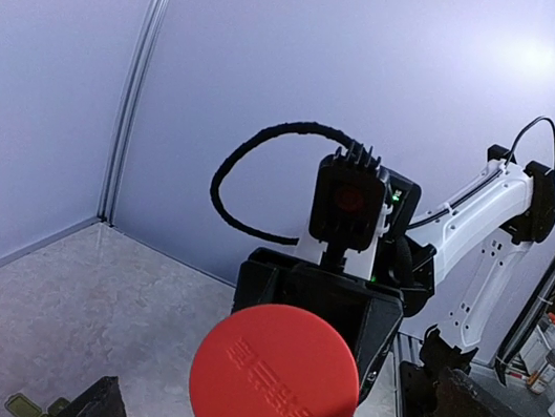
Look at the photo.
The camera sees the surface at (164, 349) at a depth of 507 millimeters.
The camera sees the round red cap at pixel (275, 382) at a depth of 100 millimeters.
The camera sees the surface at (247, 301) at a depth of 188 millimeters.
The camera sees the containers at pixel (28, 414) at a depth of 295 millimeters.
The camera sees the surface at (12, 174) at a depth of 521 millimeters.
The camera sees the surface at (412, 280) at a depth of 311 millimeters.
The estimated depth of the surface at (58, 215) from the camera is 684 millimeters.
